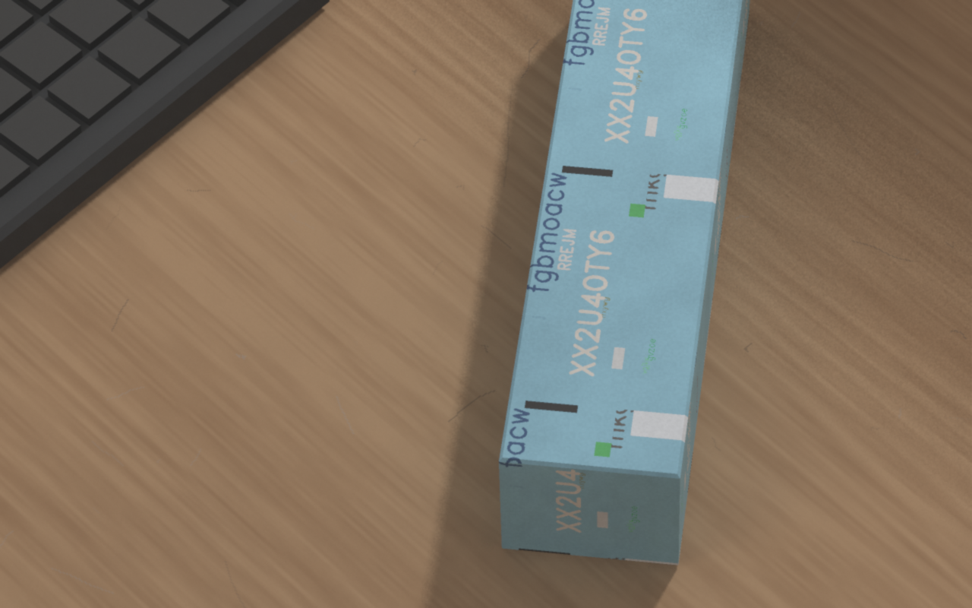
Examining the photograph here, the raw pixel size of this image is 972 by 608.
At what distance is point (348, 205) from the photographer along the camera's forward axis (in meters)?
1.21

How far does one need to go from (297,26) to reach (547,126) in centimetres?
7.8

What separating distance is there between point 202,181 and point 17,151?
0.05 metres

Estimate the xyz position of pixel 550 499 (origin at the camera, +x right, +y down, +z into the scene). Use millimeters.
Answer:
(16, 49, 1117)

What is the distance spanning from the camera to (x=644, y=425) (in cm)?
111.2

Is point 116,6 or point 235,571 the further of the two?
point 116,6

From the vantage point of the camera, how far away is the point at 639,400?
1117mm

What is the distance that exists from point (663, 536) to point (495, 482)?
0.168ft

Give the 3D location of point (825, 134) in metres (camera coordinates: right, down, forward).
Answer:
(0.092, -0.046, 1.219)

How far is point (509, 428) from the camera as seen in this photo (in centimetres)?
111.2

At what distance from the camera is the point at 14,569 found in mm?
1136

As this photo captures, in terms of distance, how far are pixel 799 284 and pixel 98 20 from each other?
0.675 ft

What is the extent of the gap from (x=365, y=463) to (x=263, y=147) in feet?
0.36

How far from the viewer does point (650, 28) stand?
3.914 ft

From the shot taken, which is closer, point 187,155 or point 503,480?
point 503,480

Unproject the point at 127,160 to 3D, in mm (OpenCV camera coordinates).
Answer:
(-97, -39, 1214)

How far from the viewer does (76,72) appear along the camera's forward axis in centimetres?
121.7

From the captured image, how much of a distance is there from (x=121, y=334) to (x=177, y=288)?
0.02 m

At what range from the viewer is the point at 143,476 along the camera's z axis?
3.784 ft

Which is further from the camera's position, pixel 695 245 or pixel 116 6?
pixel 116 6

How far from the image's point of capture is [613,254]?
1146 mm
